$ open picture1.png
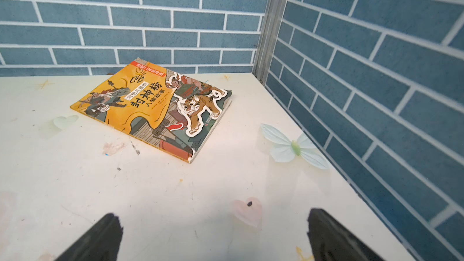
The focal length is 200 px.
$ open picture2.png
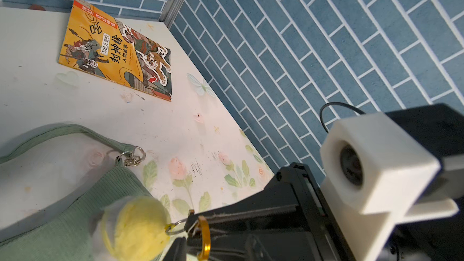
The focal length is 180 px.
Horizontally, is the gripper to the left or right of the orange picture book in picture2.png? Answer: right
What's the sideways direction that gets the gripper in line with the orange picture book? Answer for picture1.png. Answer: left
